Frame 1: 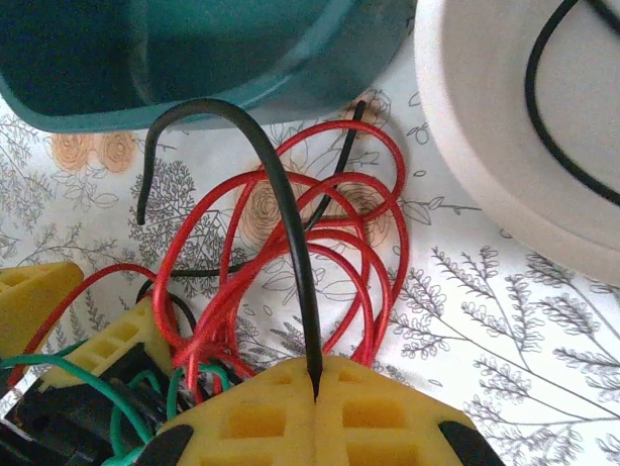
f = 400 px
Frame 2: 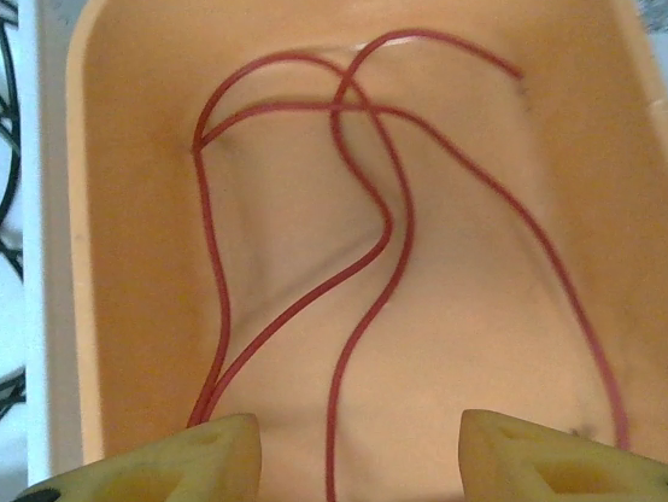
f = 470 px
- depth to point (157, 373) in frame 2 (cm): 14
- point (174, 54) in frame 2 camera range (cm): 17
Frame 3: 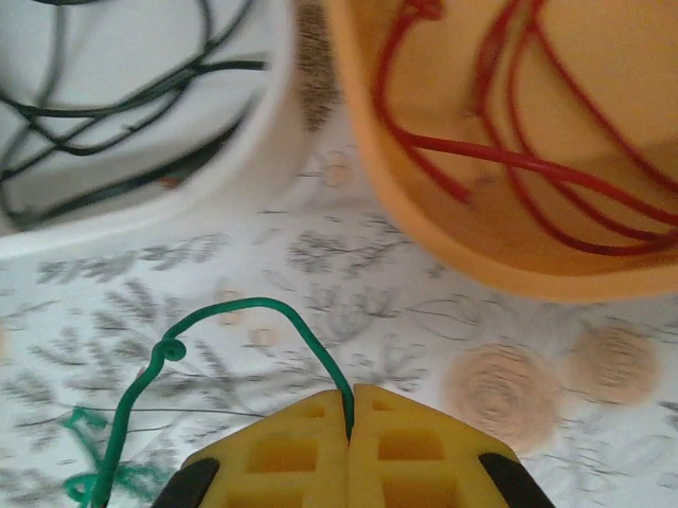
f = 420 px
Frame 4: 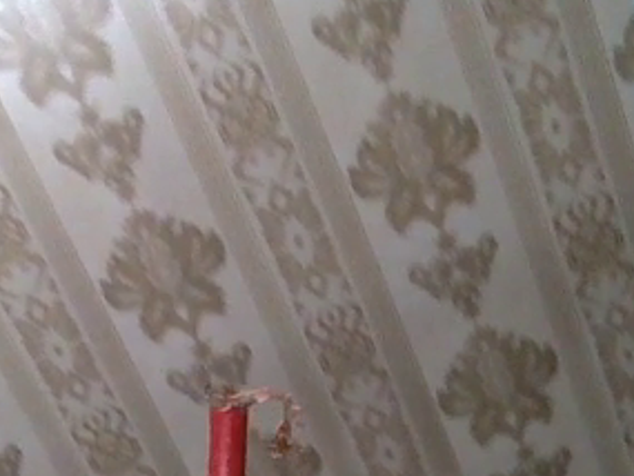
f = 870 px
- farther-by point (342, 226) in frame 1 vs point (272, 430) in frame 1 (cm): 9
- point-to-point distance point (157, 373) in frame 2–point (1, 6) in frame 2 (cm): 16
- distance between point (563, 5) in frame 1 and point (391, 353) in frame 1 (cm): 13
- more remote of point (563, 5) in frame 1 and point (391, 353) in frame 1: point (391, 353) in frame 1
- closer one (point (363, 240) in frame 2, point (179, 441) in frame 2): point (179, 441) in frame 2
